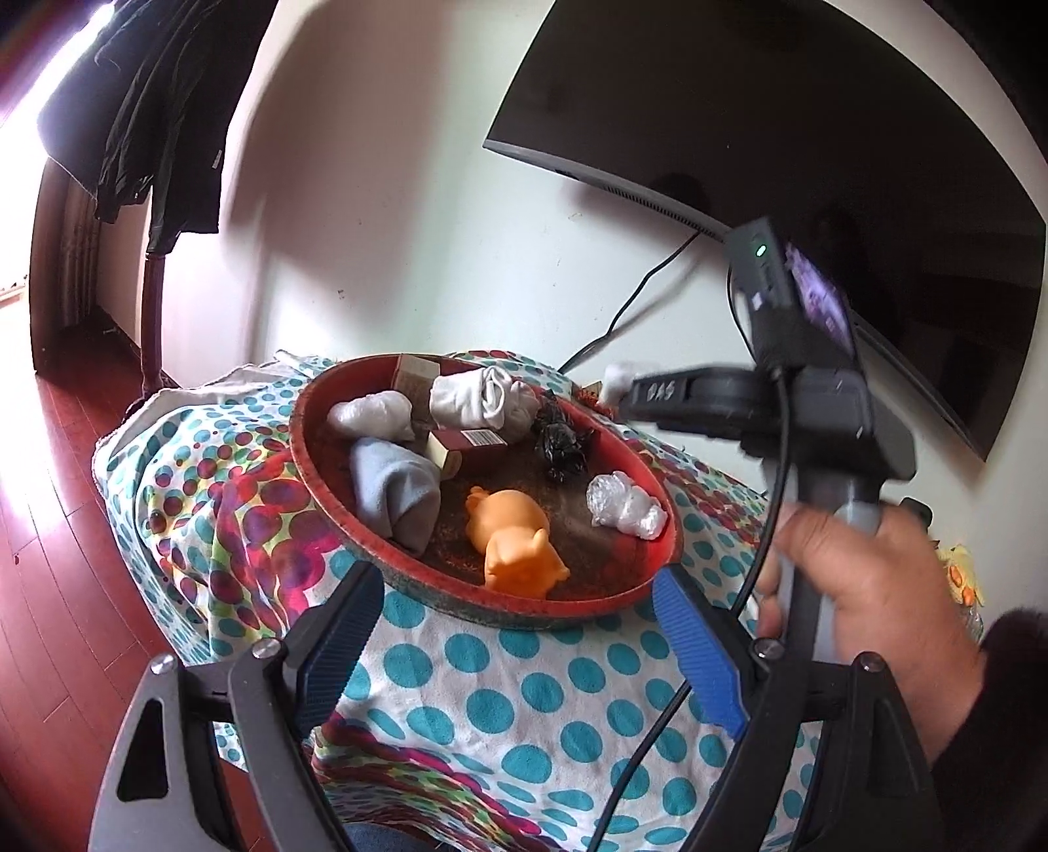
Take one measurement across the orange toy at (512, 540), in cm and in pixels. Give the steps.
Real size: about 4.2 cm
Endpoints: (481, 553), (549, 526)
Size in the image = sqrt((549 - 481)^2 + (553 - 526)^2) = 73 px
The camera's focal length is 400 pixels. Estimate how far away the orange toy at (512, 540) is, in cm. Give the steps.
Depth = focal length * real size / size in the image = 400 * 4.2 / 73 = 23.0 cm
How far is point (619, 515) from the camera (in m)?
0.33
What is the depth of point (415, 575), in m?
0.18
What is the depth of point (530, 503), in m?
0.26
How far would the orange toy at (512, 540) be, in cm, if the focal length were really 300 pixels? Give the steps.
Depth = focal length * real size / size in the image = 300 * 4.2 / 73 = 17.3 cm
